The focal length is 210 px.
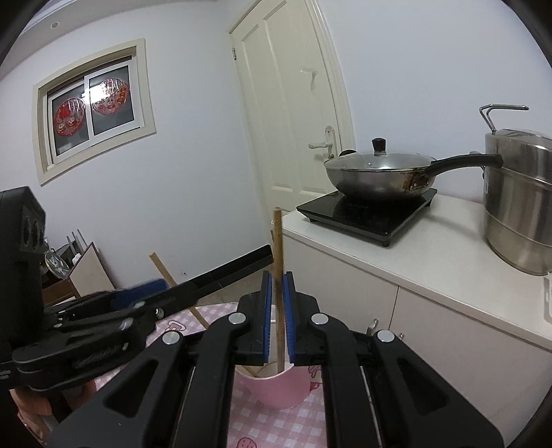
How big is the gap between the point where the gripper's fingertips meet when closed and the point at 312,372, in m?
0.212

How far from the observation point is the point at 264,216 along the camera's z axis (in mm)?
1781

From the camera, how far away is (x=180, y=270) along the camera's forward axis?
1547 millimetres

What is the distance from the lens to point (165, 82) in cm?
113.5

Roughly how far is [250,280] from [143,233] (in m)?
0.918

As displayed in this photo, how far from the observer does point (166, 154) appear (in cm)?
130.1

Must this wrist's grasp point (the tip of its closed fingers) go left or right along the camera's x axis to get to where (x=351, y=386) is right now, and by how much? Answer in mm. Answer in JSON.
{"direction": "right", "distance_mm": 21}

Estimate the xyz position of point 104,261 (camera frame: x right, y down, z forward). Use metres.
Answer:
(-1.258, 0.267, 1.188)

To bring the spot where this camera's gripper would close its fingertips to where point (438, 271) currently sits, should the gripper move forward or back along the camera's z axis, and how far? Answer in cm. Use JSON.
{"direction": "forward", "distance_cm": 14.4}

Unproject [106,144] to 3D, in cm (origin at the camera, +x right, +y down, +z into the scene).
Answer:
(-116.1, -56.0, 105.0)

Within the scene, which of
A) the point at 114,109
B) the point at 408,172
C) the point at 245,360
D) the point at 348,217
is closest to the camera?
the point at 245,360

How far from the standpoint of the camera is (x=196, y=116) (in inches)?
52.46

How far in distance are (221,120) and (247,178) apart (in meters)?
0.503

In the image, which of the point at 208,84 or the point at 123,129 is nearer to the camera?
the point at 123,129

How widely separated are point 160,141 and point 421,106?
1.498 meters

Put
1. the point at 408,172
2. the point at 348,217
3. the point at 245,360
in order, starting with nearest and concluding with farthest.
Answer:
the point at 245,360
the point at 408,172
the point at 348,217

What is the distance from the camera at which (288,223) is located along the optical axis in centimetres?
58.5

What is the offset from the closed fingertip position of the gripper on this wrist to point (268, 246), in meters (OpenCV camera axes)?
(-0.054, 0.158, 1.785)

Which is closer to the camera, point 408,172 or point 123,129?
point 408,172

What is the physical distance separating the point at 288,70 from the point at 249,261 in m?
1.496

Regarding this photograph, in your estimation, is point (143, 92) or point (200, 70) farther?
point (200, 70)

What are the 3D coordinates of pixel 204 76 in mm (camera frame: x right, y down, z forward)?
(-529, -1122, 1261)

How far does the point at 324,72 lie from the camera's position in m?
0.752

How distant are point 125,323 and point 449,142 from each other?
2.625 feet

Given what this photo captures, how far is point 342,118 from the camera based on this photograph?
0.800m

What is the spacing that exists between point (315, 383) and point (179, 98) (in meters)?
1.679

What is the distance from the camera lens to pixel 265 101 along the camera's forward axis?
1.197 metres
